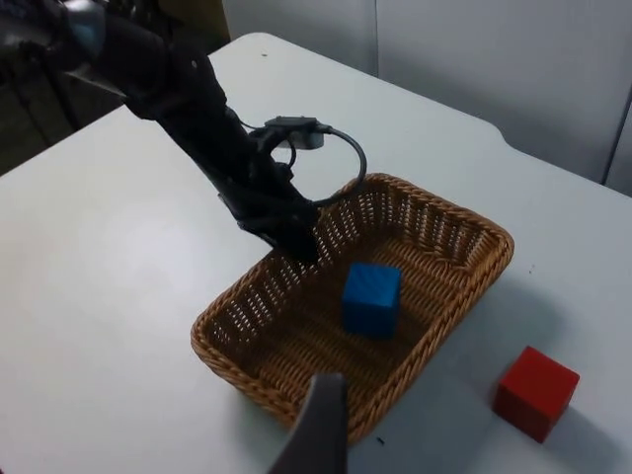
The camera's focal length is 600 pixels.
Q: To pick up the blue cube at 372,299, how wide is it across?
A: 2.1 in, roughly.
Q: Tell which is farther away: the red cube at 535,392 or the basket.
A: The basket is deeper.
